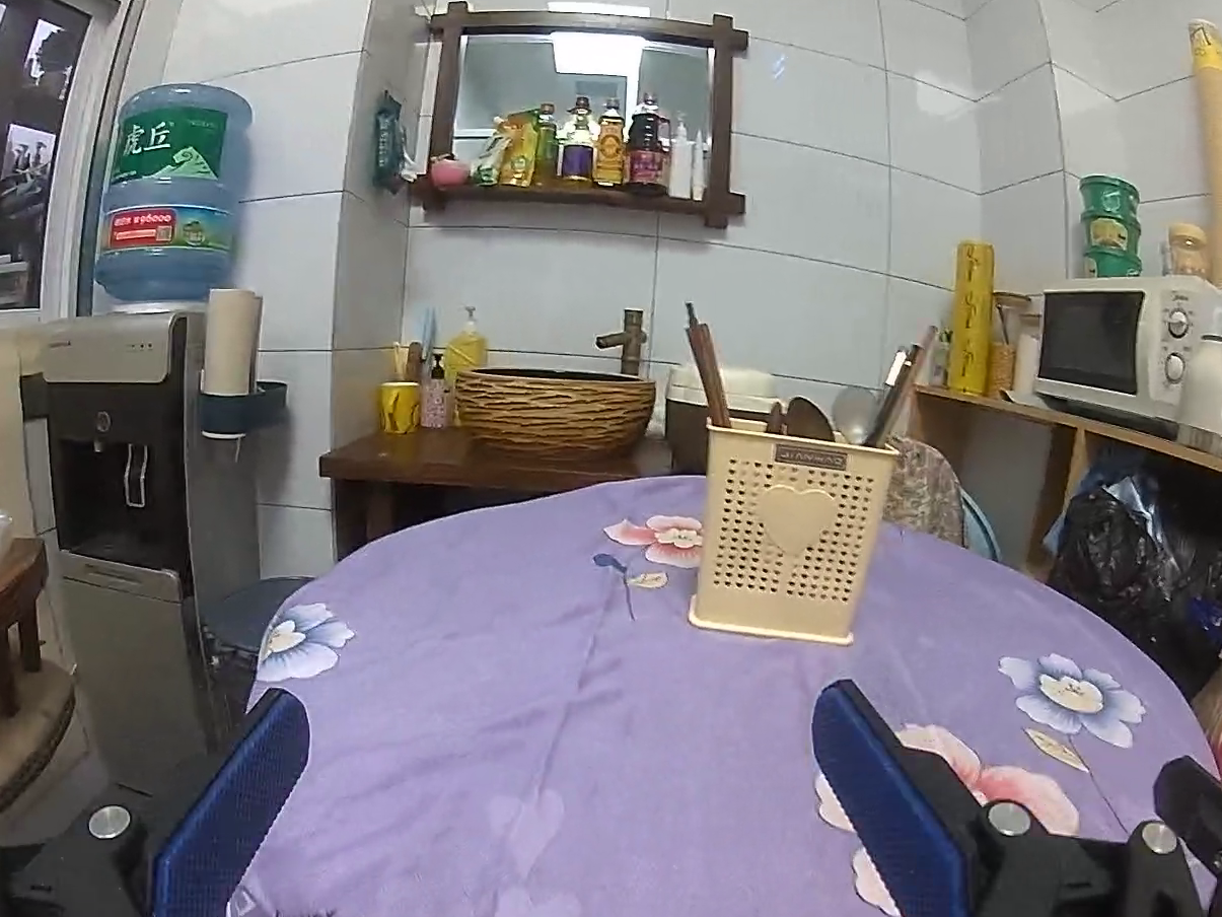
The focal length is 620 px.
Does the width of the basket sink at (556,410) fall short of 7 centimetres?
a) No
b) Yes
a
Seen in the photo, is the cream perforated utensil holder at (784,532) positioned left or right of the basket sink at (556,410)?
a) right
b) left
a
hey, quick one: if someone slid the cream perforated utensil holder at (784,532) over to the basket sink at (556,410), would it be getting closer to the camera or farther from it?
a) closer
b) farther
b
